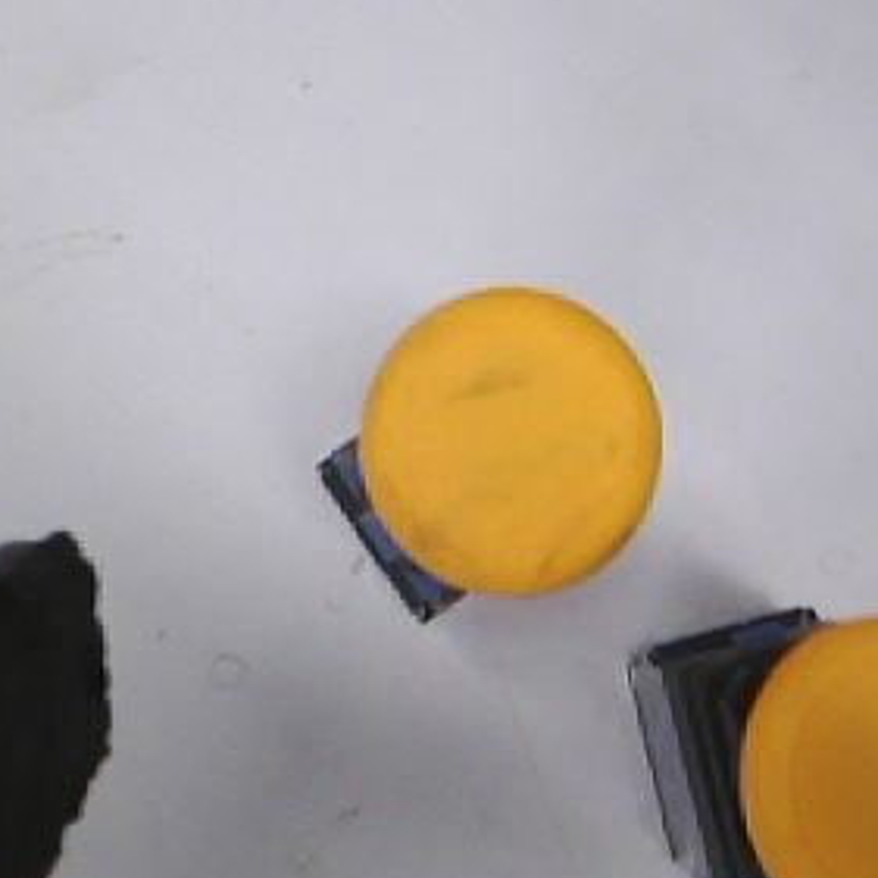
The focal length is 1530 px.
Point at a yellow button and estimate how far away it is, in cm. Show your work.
Location: (510, 420)
Edges: (510, 289), (510, 592)
Size in the image = 592 − 289 = 303 px
True size ≈ 3.8 cm
Distance from the camera = focal length × true size ÷ size in the image = 1530 × 3.8 ÷ 303 = 19.2 cm
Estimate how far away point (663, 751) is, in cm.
24.3
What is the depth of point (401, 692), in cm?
24.9
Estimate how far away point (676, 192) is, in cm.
27.9
